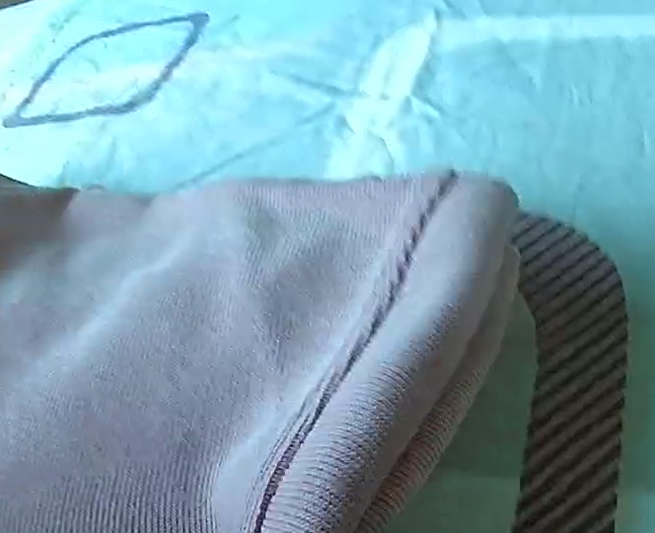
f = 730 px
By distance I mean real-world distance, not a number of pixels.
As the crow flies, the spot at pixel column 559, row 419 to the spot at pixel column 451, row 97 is 15.8cm.
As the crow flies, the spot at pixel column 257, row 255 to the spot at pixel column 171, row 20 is 29.0cm.
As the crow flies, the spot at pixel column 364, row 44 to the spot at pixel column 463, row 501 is 23.9cm.
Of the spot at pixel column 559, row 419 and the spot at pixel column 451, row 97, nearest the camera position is the spot at pixel column 559, row 419.
